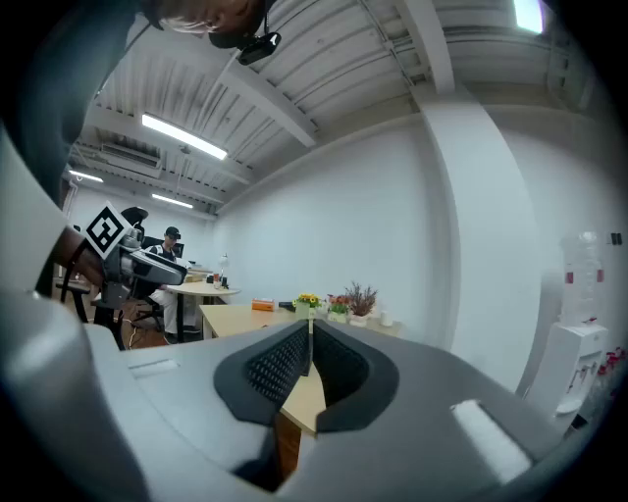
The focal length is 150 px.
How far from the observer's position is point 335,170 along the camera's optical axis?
158.9cm

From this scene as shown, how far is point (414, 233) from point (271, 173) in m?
2.37

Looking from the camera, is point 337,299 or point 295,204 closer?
point 337,299

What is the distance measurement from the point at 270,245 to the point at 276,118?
5.521ft

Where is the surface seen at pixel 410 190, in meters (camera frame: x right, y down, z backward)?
(0.784, -0.487, -1.039)

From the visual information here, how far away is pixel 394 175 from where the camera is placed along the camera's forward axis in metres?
1.13

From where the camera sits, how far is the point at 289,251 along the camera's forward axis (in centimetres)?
186.5

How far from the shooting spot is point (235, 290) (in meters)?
1.52

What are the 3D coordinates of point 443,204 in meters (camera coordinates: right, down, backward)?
(0.951, -0.340, -0.869)

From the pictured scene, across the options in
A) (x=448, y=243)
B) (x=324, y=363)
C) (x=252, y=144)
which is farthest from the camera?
(x=252, y=144)

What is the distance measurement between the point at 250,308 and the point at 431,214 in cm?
151.1

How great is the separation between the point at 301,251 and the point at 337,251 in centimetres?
48.2

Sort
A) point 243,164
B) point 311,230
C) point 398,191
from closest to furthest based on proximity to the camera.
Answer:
point 398,191 → point 311,230 → point 243,164

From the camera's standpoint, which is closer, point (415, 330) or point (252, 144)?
point (415, 330)

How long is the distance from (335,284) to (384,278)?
46.1 centimetres

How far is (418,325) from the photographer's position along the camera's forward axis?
34.14 inches

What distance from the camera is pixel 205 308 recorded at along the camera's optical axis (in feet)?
2.60

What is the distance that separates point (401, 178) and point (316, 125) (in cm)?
147.8

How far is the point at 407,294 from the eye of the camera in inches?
37.90

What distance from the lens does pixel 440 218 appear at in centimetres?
88.1

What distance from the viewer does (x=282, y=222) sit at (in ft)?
6.80

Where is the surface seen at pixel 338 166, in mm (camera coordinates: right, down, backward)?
(272, -974, -1570)

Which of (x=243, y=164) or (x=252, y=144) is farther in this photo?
(x=243, y=164)
